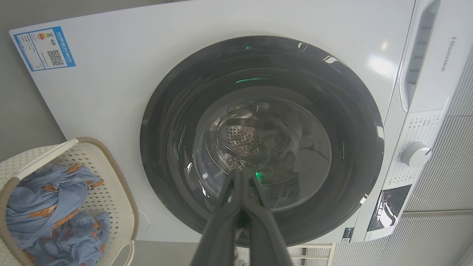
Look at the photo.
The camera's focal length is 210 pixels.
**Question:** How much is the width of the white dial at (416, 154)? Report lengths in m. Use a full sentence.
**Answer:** The true width of the white dial at (416, 154) is 0.051 meters.

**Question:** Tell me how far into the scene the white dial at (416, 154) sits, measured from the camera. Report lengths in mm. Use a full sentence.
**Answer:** Relative to the camera, the white dial at (416, 154) sits at a depth of 401 millimeters.

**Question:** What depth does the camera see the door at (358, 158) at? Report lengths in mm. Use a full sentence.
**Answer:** The door at (358, 158) has a depth from the camera of 392 millimeters.

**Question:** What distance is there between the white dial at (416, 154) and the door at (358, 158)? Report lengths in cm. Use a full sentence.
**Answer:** A straight line from the white dial at (416, 154) to the door at (358, 158) would be 12.3 centimeters long.

